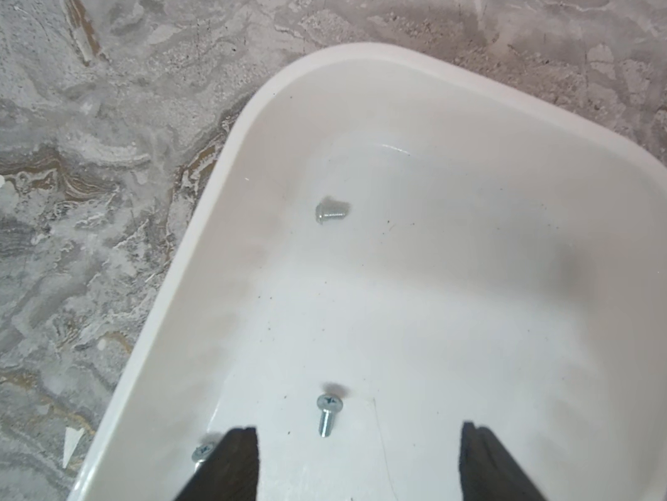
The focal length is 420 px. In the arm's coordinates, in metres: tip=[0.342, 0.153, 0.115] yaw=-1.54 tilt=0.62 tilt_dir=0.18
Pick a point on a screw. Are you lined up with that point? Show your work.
Screw: at (330, 404)
Spot straight below the gripper: (388, 360)
Error right in the picture ≈ -0.027 m
Error up in the picture ≈ -0.017 m
Picture right, in the arm's axes = (cos(yaw), sin(yaw)) = (cos(-1.54), sin(-1.54)) = (0.031, -1.000)
Picture up, in the arm's axes = (-sin(yaw), cos(yaw)) = (1.000, 0.031)
Move = error right × picture right + error up × picture up = -0.027 × (0.031, -1.000) + (-0.017) × (1.000, 0.031) = (-0.018, 0.026) m
Goal = tip + move = (0.342, 0.153) + (-0.018, 0.026) = (0.324, 0.179) m
Distance to move = √((-0.018)² + 0.026²) = 0.032 m
Lined up (within 0.02 m)? 0.032 ≥ 0.02, so no
